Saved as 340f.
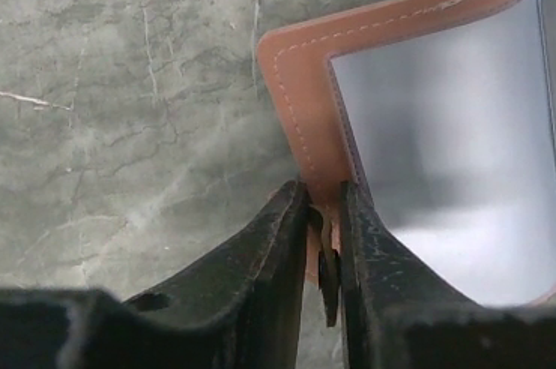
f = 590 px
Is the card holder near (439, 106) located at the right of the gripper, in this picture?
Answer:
Yep.
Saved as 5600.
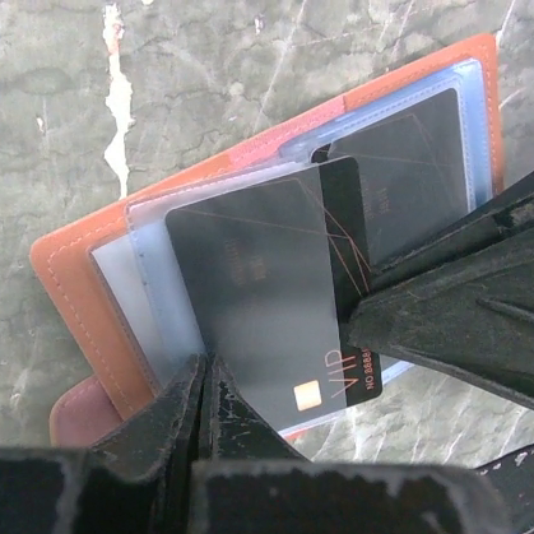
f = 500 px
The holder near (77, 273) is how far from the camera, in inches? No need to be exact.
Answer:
Approx. 5in.
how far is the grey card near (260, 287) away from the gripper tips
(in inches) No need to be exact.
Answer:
Approx. 1in.
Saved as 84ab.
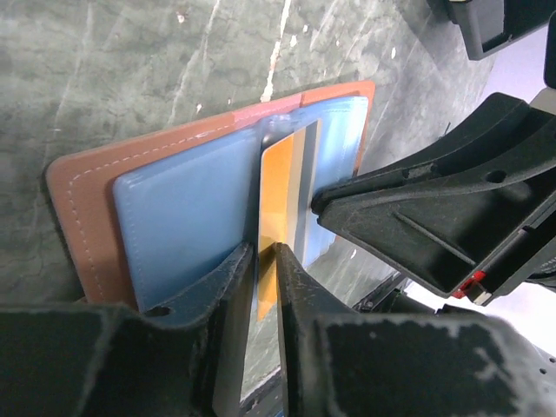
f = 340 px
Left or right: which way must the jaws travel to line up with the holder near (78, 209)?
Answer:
Left.
